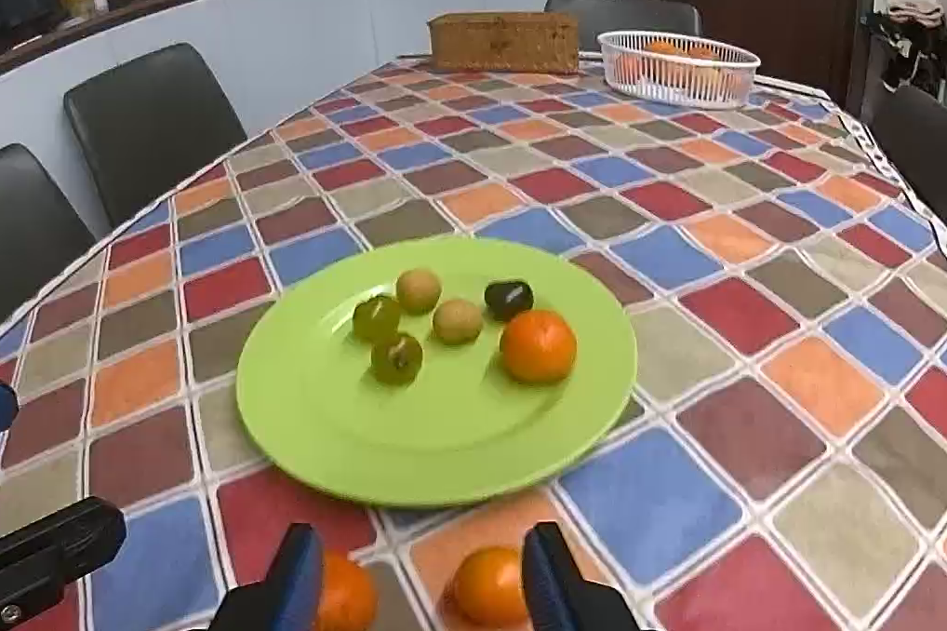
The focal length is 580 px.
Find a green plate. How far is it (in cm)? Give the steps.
Position in the image: (321, 411)
Endpoints: (237, 397), (636, 347)
Size in the image = √((636 − 237)² + (397 − 347)²) = 402 px
True size ≈ 21.4 cm
Depth = focal length × true size / size in the image = 580 × 21.4 / 402 = 30.9 cm
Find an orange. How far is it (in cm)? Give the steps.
Position in the image: (537, 346)
Endpoints: (500, 346), (576, 346)
Size in the image = 576 − 500 = 76 px
True size ≈ 3.9 cm
Depth = focal length × true size / size in the image = 580 × 3.9 / 76 = 29.8 cm
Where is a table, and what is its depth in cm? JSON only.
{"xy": [833, 393], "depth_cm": 27.5}
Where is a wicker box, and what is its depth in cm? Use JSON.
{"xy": [504, 41], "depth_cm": 83.8}
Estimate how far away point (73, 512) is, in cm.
11.3
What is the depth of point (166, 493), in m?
0.276
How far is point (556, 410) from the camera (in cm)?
27.4
